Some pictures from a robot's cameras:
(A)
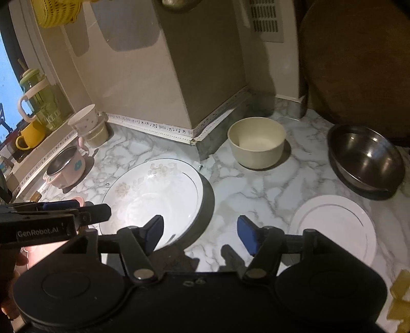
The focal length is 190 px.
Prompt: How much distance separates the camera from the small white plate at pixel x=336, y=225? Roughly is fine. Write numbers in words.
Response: twenty-four centimetres

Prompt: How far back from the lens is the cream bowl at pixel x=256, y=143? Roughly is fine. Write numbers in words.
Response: forty-one centimetres

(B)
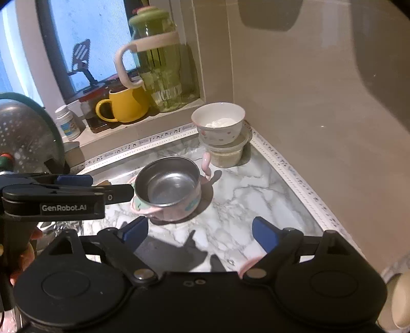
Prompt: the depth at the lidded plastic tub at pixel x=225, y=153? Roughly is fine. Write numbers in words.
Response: thirty-nine centimetres

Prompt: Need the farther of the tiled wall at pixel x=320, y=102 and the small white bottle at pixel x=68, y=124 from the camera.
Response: the small white bottle

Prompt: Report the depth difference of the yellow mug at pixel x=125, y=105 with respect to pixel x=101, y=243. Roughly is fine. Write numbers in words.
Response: thirty-one centimetres

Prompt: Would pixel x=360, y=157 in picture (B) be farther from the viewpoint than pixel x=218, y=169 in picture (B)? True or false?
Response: false

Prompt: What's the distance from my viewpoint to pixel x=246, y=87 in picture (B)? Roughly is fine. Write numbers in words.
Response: thirty-nine centimetres

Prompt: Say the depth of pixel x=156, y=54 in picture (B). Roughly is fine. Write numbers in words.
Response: thirty-four centimetres

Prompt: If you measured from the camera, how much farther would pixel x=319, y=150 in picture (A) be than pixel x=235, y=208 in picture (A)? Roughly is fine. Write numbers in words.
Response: five centimetres

